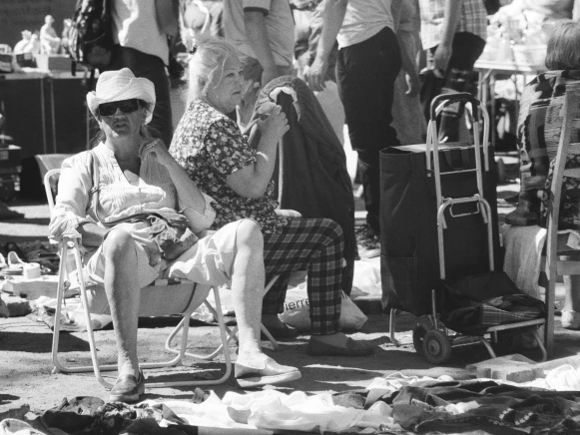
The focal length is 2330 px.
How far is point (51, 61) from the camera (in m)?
20.187
